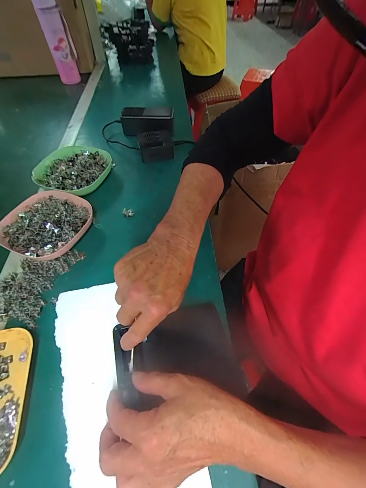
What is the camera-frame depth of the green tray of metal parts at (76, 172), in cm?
47.8
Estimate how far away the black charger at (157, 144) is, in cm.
53.3
